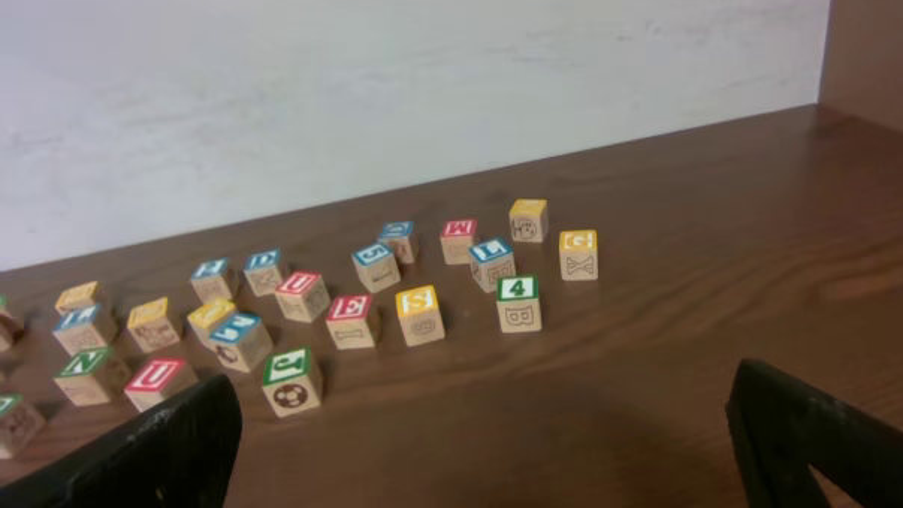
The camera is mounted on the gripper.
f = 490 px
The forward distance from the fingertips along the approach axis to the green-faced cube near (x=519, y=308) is 22.6 centimeters.
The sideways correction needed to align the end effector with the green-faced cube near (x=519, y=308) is 3.2 centimeters right.
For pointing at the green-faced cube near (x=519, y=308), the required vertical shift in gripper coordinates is down.
